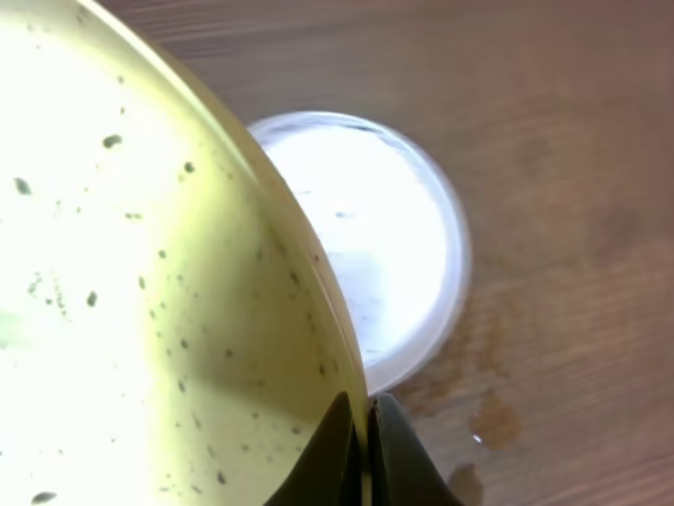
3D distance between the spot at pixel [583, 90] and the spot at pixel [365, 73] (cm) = 15.4
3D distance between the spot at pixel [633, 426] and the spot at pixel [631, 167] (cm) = 18.7
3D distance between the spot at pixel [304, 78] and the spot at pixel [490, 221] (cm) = 16.0
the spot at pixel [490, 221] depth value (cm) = 31.0
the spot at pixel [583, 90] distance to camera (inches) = 12.1
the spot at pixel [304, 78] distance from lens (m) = 0.306
